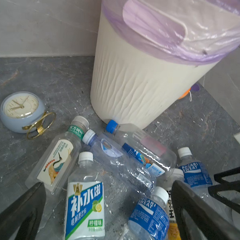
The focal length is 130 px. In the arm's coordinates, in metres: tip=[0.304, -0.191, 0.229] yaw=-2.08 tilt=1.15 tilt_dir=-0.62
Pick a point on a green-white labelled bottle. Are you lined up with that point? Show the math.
Green-white labelled bottle: at (85, 207)
Spot straight below the gripper: (84, 212)
Offset right in the picture: about 0.002 m
Offset up in the picture: about 0.006 m
Picture right, in the arm's axes = (cos(yaw), sin(yaw)) = (cos(-2.08), sin(-2.08)) = (-0.487, -0.873)
Picture up, in the arm's axes = (-sin(yaw), cos(yaw)) = (0.873, -0.487)
Move = offset right * picture right + offset up * picture up = 0.002 * (-0.487, -0.873) + 0.006 * (0.873, -0.487) = (0.004, -0.005) m
Goal = tip + move = (0.304, -0.191) + (0.004, -0.005) = (0.308, -0.196) m
Distance to move = sqrt(0.004^2 + (-0.005)^2) = 0.006 m
Lined up (within 0.02 m)? 0.006 < 0.02, so yes
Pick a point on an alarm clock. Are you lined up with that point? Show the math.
Alarm clock: at (21, 112)
Spot straight below the gripper: (84, 212)
Offset right in the picture: about -0.147 m
Offset up in the picture: about 0.162 m
Picture right, in the arm's axes = (cos(yaw), sin(yaw)) = (cos(-2.08), sin(-2.08)) = (-0.487, -0.873)
Picture up, in the arm's axes = (-sin(yaw), cos(yaw)) = (0.873, -0.487)
Move = offset right * picture right + offset up * picture up = -0.147 * (-0.487, -0.873) + 0.162 * (0.873, -0.487) = (0.213, 0.049) m
Goal = tip + move = (0.304, -0.191) + (0.213, 0.049) = (0.517, -0.142) m
Distance to move = sqrt(0.213^2 + 0.049^2) = 0.219 m
Lined up (within 0.02 m)? 0.219 >= 0.02, so no
